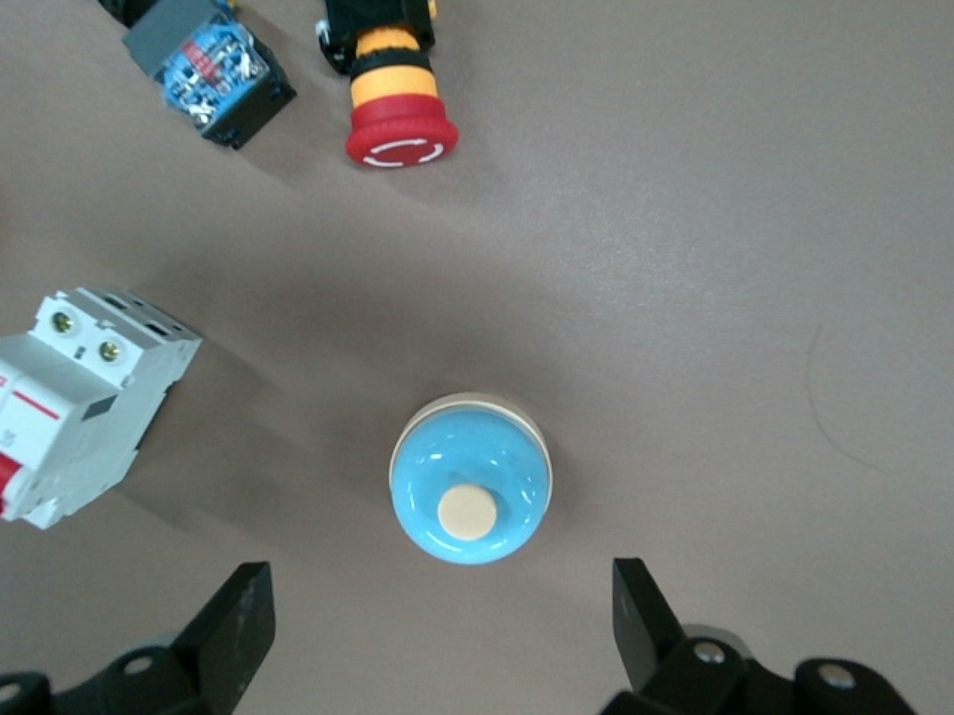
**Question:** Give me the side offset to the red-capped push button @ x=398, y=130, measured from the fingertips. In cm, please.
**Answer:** 1.5 to the left

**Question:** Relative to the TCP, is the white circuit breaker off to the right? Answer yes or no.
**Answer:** No

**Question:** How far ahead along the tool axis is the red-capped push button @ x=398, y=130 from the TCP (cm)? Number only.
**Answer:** 3.3

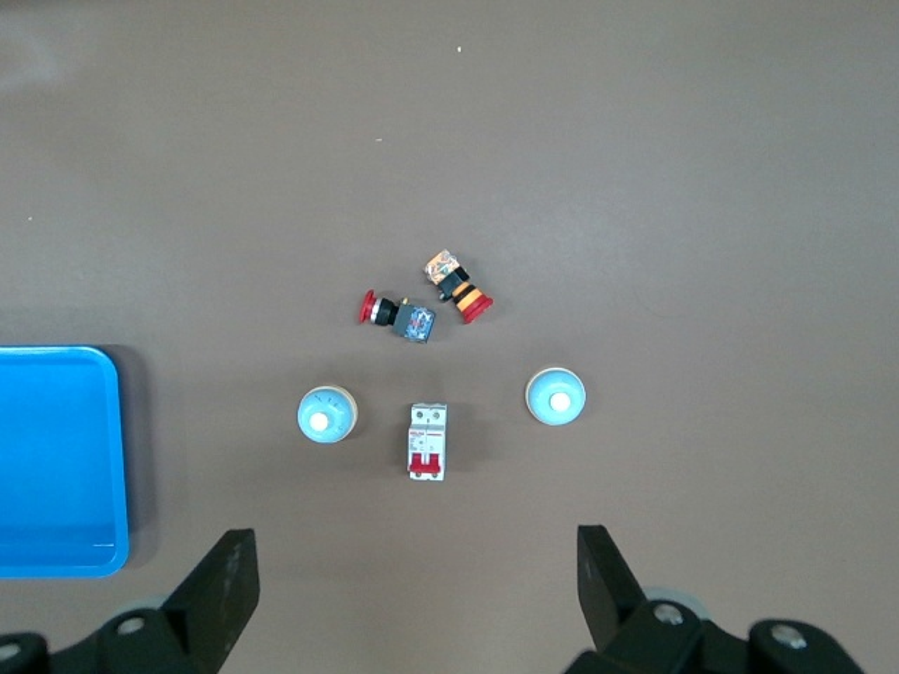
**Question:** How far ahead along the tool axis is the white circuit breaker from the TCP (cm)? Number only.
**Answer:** 37.2

